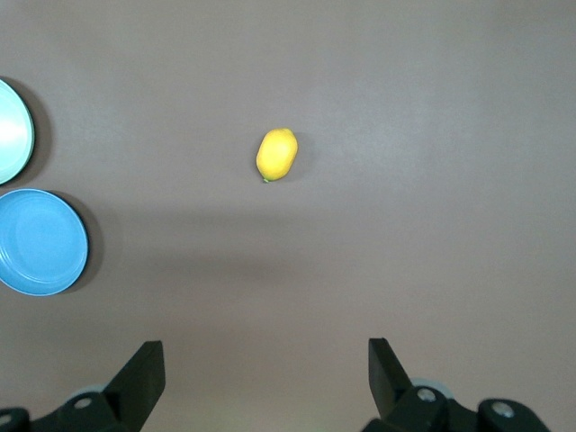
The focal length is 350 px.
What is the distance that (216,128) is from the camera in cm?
59.9

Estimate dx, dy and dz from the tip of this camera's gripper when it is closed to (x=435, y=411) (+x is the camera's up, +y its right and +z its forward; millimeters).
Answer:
(5, 52, -67)

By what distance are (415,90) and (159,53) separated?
0.434 metres

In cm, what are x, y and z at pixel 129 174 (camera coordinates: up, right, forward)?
(7.7, -28.7, 61.9)

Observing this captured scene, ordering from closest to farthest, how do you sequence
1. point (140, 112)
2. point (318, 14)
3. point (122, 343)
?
point (318, 14) < point (140, 112) < point (122, 343)

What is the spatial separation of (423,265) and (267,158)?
0.329 meters

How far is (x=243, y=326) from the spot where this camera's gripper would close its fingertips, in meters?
0.508

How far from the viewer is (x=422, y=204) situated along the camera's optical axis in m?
0.597

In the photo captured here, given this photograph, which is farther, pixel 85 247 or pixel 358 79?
pixel 85 247

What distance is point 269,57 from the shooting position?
22.74 inches

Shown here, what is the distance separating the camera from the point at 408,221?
60.2 centimetres

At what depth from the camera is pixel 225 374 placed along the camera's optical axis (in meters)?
0.662

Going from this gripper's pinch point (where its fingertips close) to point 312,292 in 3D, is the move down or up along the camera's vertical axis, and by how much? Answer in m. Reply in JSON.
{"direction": "down", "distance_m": 0.077}

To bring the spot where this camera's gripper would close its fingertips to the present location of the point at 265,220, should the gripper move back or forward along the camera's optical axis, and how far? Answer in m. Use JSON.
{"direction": "forward", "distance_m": 0.453}

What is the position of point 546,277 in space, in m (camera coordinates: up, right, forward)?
(-0.105, 0.447, 0.601)

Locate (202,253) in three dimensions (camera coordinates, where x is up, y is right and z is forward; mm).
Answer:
(-65, -160, 631)

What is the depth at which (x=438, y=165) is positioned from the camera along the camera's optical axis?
23.07 inches

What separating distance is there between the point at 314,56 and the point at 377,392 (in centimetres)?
55.3

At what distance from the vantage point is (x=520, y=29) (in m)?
0.550

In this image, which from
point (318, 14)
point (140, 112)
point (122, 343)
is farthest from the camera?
point (122, 343)

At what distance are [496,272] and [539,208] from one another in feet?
0.424

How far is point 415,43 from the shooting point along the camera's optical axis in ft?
1.843

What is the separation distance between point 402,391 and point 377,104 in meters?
0.537

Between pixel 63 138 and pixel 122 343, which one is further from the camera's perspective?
pixel 122 343

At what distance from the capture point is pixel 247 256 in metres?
0.627

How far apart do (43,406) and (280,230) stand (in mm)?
601

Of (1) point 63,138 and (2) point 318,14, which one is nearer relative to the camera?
(2) point 318,14
